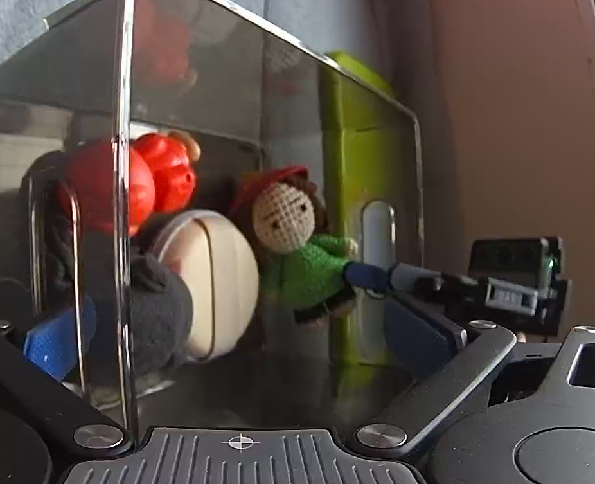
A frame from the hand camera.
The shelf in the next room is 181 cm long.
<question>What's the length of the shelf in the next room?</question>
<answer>The shelf in the next room is 181 cm long.</answer>
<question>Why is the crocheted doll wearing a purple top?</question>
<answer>The doll's top is actually green, not purple.</answer>
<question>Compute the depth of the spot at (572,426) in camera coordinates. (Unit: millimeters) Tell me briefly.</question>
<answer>Somewhere near 62 mm.</answer>
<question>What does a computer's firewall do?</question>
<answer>It monitors network traffic and blocks connections that its rules don't allow.</answer>
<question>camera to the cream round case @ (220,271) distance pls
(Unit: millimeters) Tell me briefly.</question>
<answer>308 mm or so.</answer>
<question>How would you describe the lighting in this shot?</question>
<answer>Rather dim and uneven</answer>
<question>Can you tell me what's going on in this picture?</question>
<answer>A robot gripper is at a clear plastic bin holding a crocheted doll, a round cream object, a shiny red item and something dark grey and soft.</answer>
